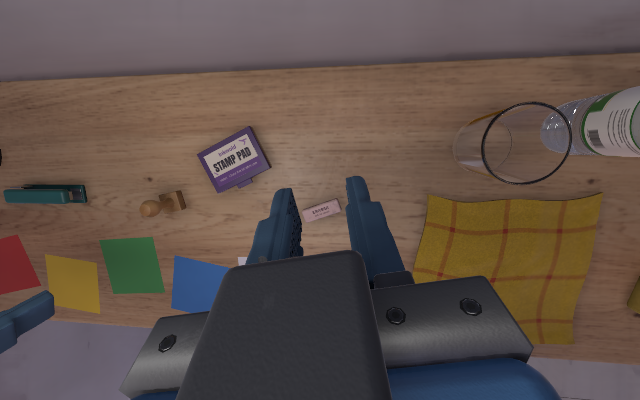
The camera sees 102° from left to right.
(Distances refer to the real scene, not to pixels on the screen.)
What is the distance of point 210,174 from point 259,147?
0.278 ft

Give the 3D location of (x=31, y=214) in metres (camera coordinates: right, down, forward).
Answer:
(-0.494, 0.025, 0.443)

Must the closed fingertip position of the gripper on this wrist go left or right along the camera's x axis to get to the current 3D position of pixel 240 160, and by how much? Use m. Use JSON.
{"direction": "left", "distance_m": 0.114}

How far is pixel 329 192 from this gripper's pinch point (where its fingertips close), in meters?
0.22

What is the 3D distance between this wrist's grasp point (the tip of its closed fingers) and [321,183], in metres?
0.22

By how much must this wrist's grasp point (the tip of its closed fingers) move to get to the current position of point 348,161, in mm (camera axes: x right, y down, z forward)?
(39, -55, 205)

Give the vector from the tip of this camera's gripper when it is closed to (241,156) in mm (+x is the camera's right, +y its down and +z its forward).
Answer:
(-113, -63, 207)

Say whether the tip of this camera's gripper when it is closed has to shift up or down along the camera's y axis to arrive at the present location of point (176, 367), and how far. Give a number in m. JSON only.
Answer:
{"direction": "down", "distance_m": 0.040}

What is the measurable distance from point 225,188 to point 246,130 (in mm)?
90

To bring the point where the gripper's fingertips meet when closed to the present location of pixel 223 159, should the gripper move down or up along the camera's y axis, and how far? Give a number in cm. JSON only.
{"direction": "up", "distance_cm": 5.9}

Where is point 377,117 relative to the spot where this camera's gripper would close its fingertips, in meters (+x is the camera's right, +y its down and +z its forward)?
(0.076, -0.112, 0.190)

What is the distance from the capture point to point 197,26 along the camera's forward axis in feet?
0.78

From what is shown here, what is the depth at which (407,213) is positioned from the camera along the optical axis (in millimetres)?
368

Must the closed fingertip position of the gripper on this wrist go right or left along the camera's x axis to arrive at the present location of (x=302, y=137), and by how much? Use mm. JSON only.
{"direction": "left", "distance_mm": 26}

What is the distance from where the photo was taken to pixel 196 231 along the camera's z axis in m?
0.41

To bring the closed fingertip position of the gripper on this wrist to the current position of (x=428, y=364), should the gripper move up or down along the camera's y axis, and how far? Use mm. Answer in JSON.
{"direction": "down", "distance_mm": 34}

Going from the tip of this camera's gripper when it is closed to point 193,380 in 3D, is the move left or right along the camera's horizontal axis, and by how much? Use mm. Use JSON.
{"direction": "left", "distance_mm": 21}

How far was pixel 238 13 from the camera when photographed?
8.54 inches

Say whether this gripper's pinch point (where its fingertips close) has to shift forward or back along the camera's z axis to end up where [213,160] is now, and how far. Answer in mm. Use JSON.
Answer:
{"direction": "forward", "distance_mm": 213}

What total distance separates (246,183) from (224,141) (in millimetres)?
66
